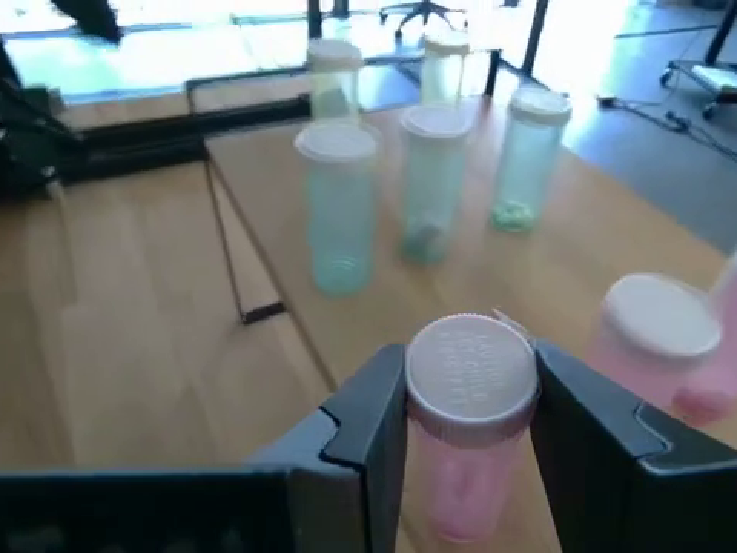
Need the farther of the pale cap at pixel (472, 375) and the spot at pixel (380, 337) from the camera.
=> The spot at pixel (380, 337)
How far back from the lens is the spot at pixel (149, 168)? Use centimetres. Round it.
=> 53 cm
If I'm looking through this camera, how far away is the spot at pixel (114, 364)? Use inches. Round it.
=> 14 in
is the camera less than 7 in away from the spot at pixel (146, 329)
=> No
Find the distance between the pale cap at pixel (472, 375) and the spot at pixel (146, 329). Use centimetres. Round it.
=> 33 cm
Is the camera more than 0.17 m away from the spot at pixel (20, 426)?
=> Yes
